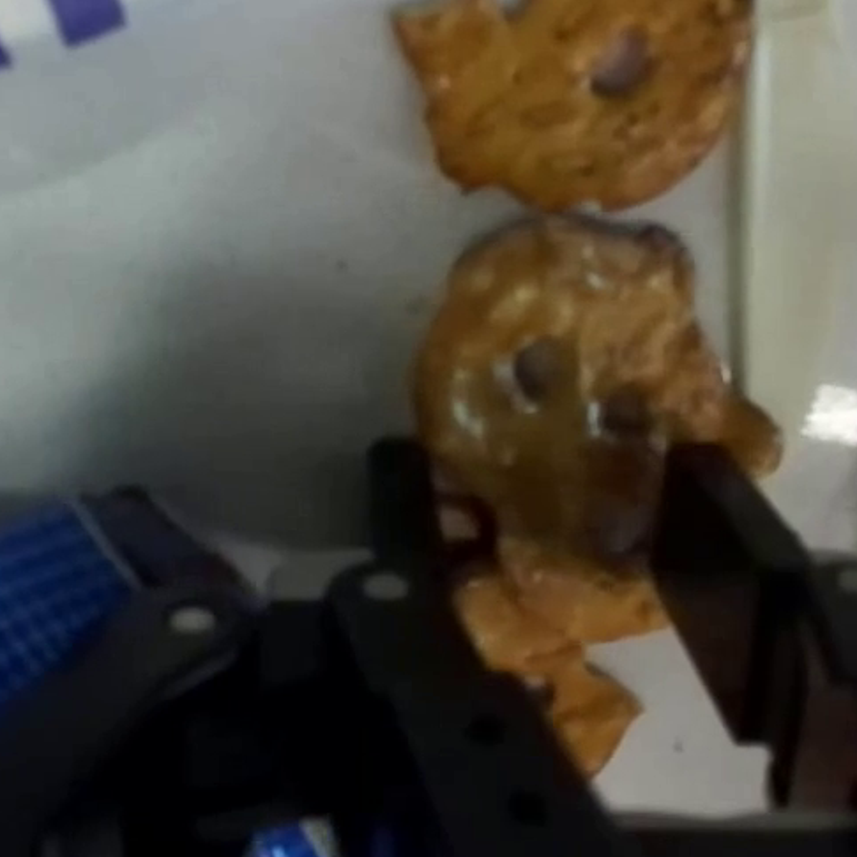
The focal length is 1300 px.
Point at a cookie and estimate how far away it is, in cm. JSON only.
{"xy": [585, 91], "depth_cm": 15.5}
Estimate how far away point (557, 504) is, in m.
0.164
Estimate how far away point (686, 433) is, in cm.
16.4
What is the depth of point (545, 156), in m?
0.157
